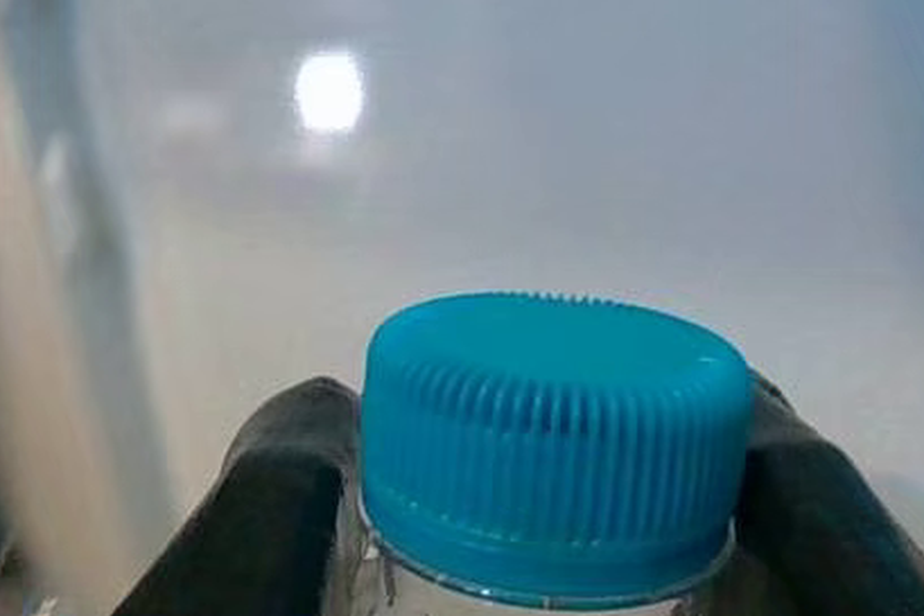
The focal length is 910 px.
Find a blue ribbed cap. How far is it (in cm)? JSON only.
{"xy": [554, 441], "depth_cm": 6.3}
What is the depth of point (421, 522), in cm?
6.8
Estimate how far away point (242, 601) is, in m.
0.06
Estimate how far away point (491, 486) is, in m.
0.06
